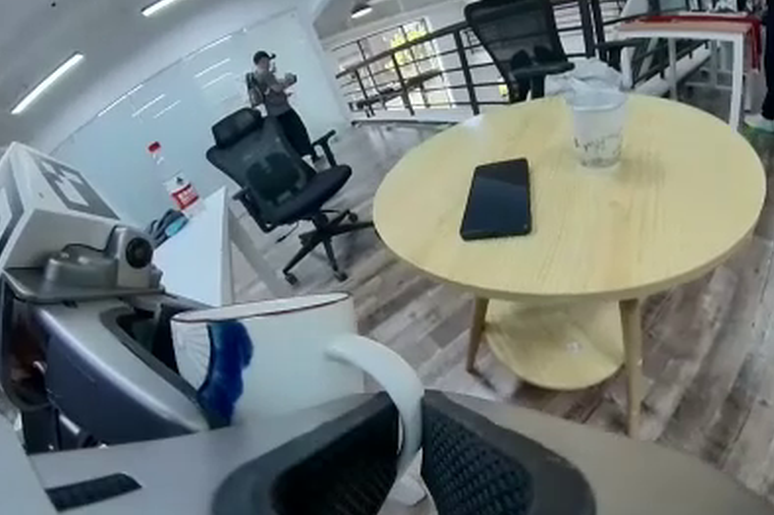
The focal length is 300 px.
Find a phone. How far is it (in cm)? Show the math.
Position in the image: (499, 197)
Edge pixels: (466, 201), (529, 197)
Apparent span = √((529 - 466)² + (201 - 197)²) = 63 px
Physical span ≈ 7.7 cm
Distance = focal length × physical span / apparent span = 300 × 7.7 / 63 = 36.7 cm
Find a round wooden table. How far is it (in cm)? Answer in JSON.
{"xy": [574, 209], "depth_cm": 29.9}
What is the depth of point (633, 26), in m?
1.39
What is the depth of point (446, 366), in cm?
104.3
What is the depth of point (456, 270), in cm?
29.6
